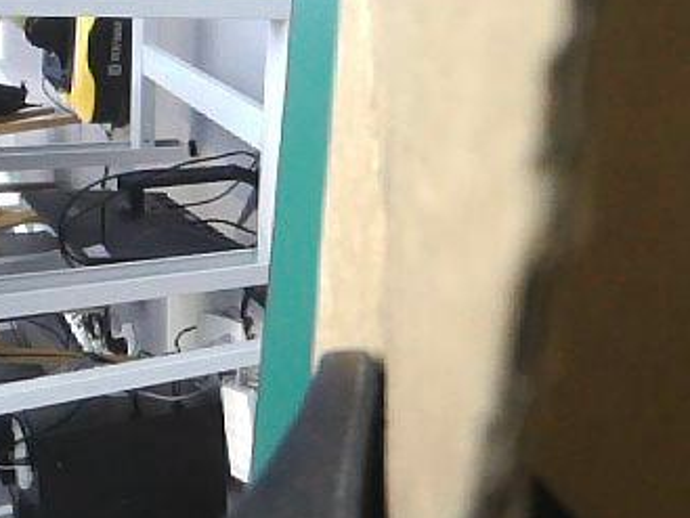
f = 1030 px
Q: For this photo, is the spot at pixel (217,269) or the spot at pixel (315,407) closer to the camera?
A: the spot at pixel (315,407)
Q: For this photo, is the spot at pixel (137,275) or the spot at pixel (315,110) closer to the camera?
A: the spot at pixel (315,110)
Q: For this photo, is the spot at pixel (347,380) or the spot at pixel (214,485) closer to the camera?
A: the spot at pixel (347,380)
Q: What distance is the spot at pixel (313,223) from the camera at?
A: 50.5 centimetres
